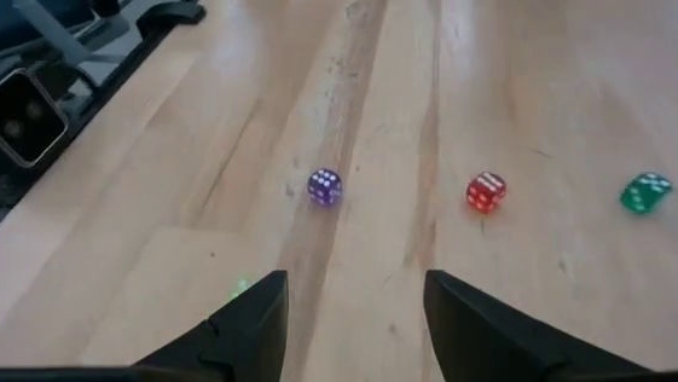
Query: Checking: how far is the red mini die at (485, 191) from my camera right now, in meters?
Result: 0.191 meters.
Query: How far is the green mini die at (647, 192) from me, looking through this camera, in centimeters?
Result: 18.2 centimeters.
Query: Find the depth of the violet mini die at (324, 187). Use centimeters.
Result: 19.9 centimeters.
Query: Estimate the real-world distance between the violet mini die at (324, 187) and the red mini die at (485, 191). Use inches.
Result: 3.1 inches.
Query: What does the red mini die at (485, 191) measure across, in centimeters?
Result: 2.0 centimeters.
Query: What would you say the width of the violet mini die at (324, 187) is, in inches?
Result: 0.7 inches.
